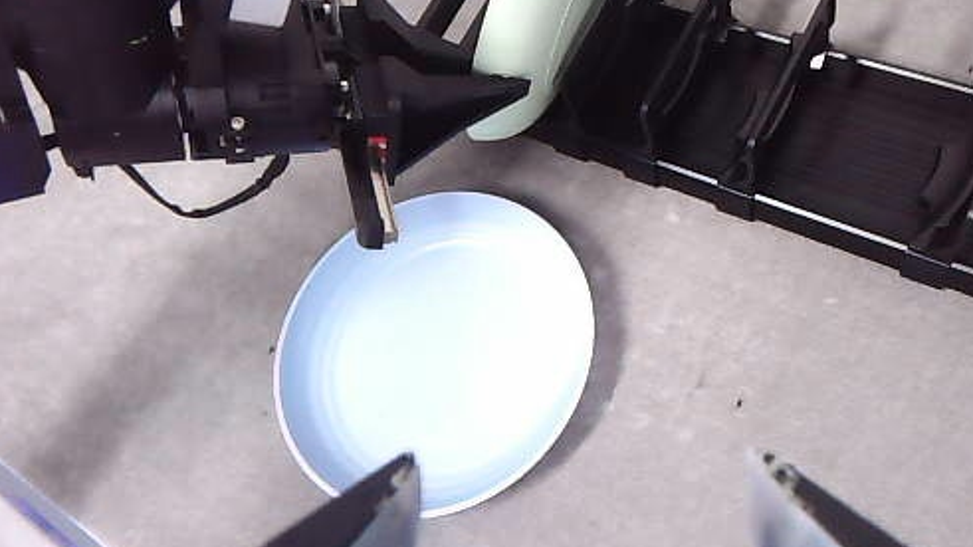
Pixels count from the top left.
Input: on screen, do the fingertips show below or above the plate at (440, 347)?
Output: below
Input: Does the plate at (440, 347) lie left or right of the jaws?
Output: left
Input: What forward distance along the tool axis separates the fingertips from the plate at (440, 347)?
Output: about 38.3 centimeters
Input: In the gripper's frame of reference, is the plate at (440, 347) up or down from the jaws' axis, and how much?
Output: down: 14.9 centimeters
